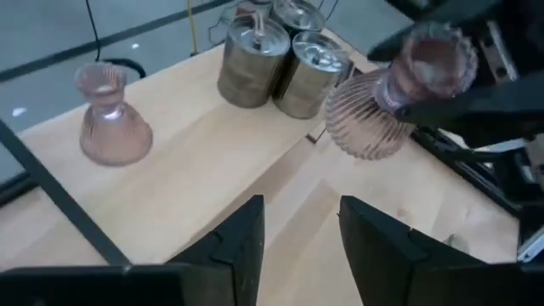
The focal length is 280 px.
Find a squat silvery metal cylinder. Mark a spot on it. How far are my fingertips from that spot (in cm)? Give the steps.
Where the fingertips would meet: pixel (299, 204), depth ~ 11.0 cm
Squat silvery metal cylinder: pixel (320, 64), depth ~ 33.2 cm
Ahead = object depth - fingertip depth = 33.2 - 11.0 = 22.2 cm
Right of the fingertips ~ 4.5 cm
Down from the fingertips ~ -13.0 cm
Total distance = sqrt(ahead**2 + right**2 + down**2) = sqrt(22.2**2 + 4.5**2 + (-13.0)**2) = 26.1 cm
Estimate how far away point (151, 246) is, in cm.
25.4
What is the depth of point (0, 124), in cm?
23.7
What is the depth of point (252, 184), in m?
0.32
